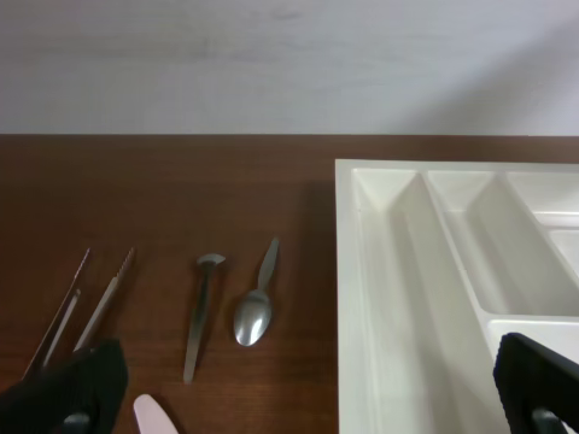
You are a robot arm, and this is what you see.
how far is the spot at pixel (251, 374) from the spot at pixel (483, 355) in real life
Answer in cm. 15.5
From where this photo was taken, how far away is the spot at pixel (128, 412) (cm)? 25.7
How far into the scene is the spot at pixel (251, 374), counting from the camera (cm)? 27.5
